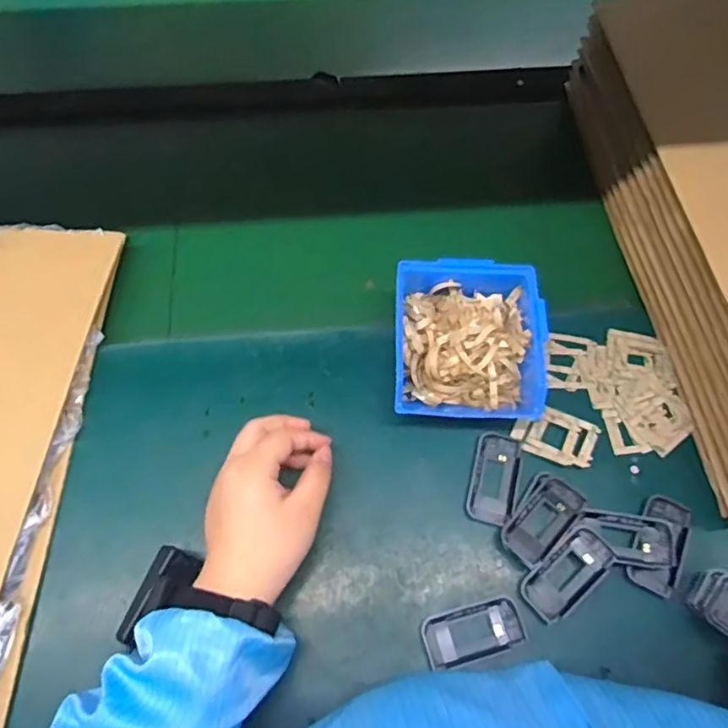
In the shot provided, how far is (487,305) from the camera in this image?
52.3 centimetres

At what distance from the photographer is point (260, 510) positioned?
1.342ft

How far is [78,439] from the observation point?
0.502 meters

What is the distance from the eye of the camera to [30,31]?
0.908 metres

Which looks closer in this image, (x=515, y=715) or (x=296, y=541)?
(x=515, y=715)

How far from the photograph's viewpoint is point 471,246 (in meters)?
0.613

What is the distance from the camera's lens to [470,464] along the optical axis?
495mm

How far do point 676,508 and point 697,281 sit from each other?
0.620 ft

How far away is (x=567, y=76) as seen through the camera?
2.263 ft

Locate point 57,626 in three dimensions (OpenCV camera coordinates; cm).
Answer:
(-23.3, 20.0, 44.7)

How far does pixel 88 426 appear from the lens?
50.7cm

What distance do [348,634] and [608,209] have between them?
0.490 metres

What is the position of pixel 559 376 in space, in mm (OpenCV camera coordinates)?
(178, 11, 535)

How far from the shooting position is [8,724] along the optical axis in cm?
42.1

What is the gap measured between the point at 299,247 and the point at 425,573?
1.104ft

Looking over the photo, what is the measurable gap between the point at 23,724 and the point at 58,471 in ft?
0.597

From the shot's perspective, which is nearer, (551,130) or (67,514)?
(67,514)

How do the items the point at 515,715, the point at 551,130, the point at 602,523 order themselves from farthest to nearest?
the point at 551,130
the point at 602,523
the point at 515,715

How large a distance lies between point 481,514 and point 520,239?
11.84 inches

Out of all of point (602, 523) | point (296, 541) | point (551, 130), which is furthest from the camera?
point (551, 130)

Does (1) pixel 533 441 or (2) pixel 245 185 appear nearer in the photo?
(1) pixel 533 441

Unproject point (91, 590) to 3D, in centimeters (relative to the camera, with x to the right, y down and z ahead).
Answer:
(-21.2, 17.7, 45.7)

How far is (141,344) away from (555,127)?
560 mm
